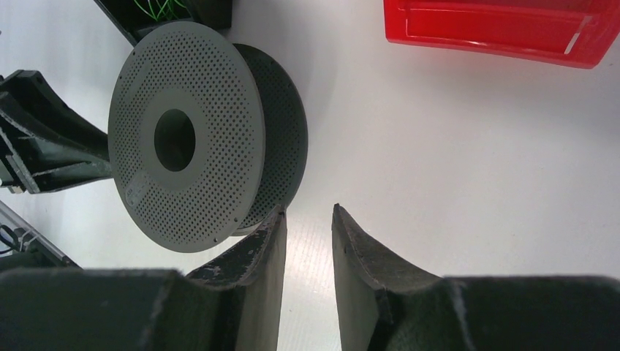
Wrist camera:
Would you say the red bin located at x=561, y=32 is less than 23cm from the gripper's fingertips? Reply YES or NO.
Answer:
YES
How much farther forward along the gripper's axis is the grey spool located at x=194, y=135 than the fingertips, in cm? Leave out the unit.
Answer:
12.3
Is the grey spool located at x=194, y=135 left or right of the gripper, and by how much, in cm?
Answer:
10.3 left
